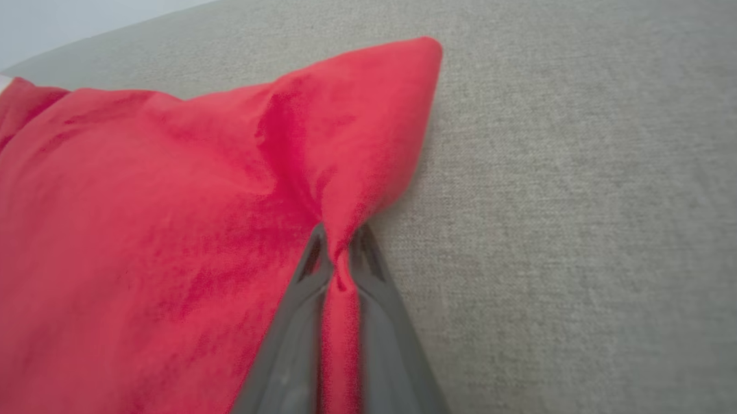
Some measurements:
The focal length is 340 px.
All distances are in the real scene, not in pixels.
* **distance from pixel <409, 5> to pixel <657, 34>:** 13 cm.
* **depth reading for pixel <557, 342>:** 9 cm.
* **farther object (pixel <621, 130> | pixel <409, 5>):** Pixel <409, 5>.
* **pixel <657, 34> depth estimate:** 14 cm.
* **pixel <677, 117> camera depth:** 12 cm.
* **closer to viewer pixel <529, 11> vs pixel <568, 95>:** Pixel <568, 95>.
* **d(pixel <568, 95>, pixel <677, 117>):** 4 cm.
